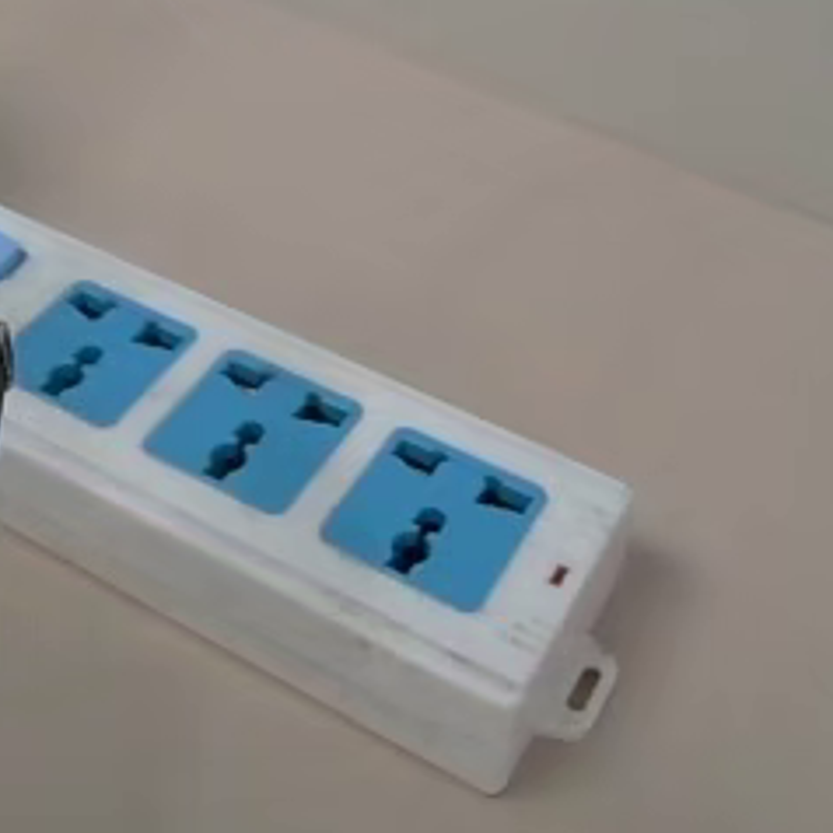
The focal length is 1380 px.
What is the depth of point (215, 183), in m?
0.395
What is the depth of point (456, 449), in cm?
27.1
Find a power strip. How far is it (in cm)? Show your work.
Position in the image: (404, 558)
Endpoints: (145, 602), (289, 338)
Size in the image = √((289 - 145)² + (602 - 338)²) = 301 px
Real size ≈ 6.2 cm
Depth = focal length · real size / size in the image = 1380 · 6.2 / 301 = 28.4 cm
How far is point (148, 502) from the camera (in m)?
0.265
